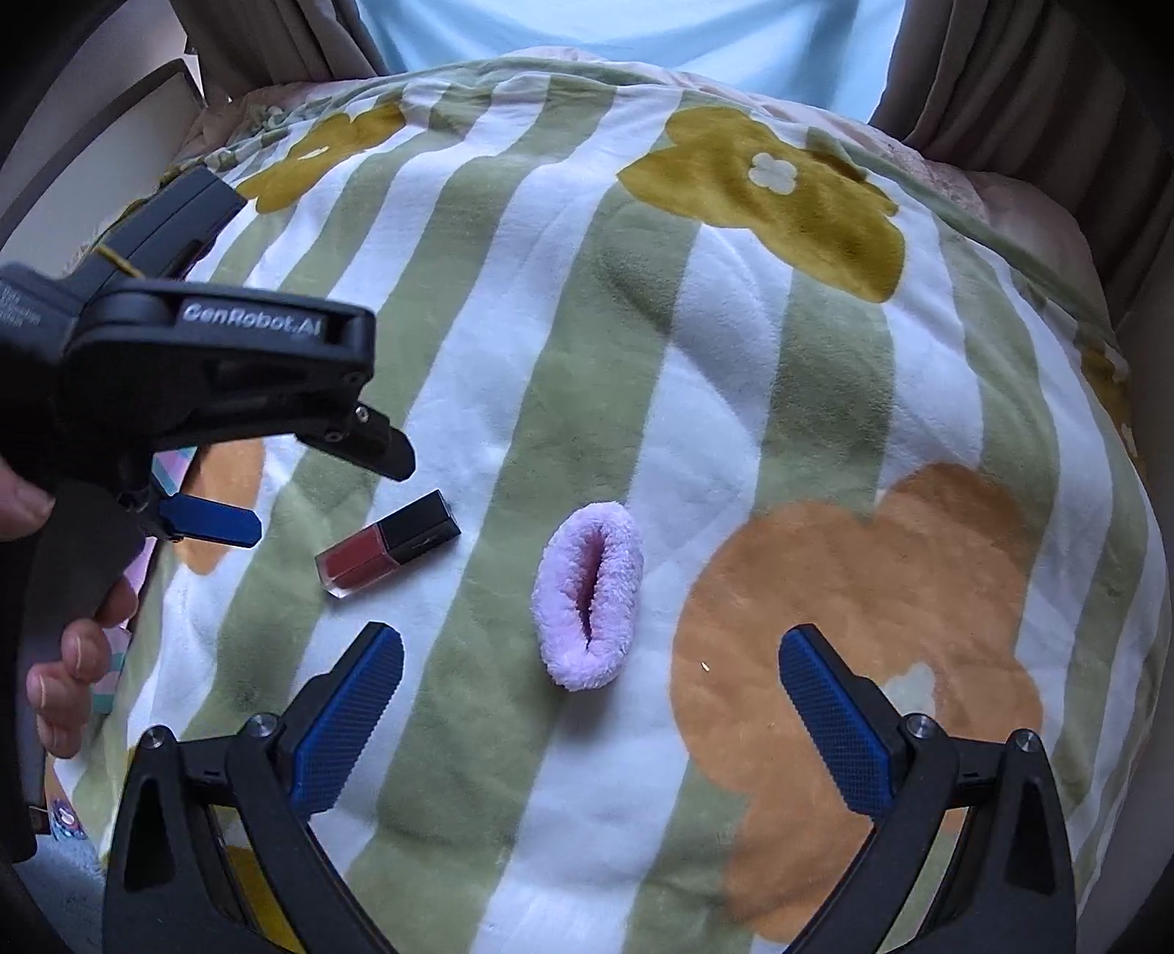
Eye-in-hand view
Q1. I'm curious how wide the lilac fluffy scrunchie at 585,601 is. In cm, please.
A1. Probably around 4.2 cm.

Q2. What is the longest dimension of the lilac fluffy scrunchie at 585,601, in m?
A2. Maybe 0.077 m.

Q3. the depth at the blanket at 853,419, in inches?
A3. 8.5 in.

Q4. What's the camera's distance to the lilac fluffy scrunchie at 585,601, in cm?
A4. Approximately 18.5 cm.

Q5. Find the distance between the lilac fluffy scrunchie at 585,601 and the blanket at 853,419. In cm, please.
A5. Roughly 17.6 cm.

